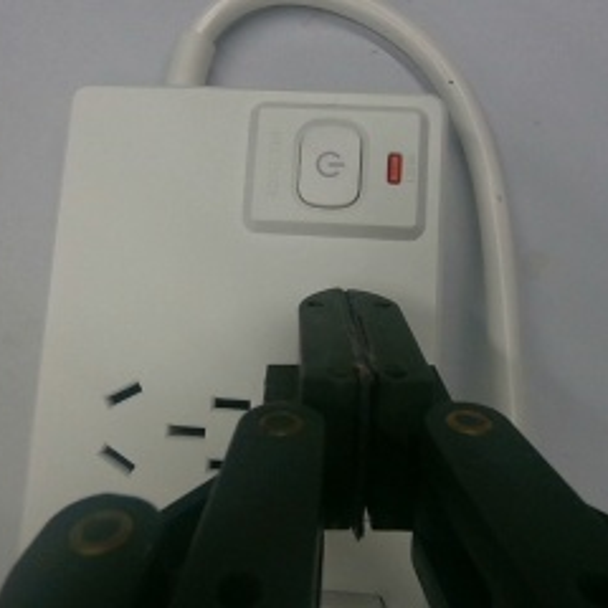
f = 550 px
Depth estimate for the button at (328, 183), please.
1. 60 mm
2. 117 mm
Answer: 2
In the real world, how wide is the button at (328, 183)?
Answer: 13 mm
